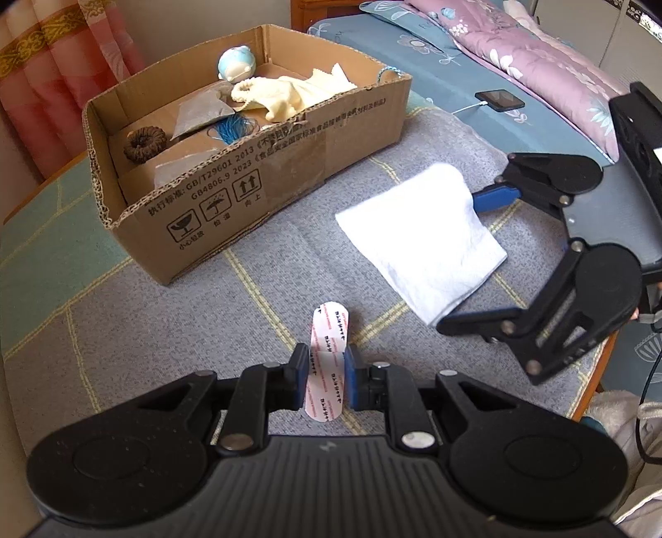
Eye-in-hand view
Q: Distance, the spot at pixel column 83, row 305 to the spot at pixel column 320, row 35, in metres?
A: roughly 1.055 m
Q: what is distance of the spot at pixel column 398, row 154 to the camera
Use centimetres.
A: roughly 27.6 cm
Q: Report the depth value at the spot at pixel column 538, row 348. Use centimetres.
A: roughly 12.2 cm
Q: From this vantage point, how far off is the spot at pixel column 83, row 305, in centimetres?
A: roughly 19.6 cm
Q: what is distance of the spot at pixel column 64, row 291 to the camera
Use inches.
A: roughly 7.9 in
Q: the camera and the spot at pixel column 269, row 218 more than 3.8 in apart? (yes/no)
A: yes
